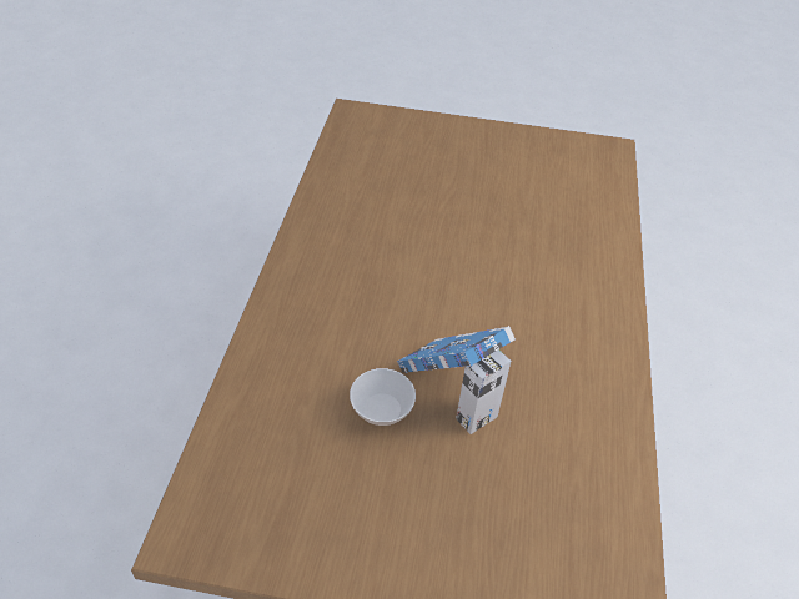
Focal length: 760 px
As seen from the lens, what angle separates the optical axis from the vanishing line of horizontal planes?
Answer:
47 degrees.
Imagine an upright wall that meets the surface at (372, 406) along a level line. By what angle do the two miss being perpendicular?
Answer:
1 degree.
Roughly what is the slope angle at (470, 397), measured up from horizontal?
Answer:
90 degrees.
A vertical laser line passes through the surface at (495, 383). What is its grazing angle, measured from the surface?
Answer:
0 degrees.
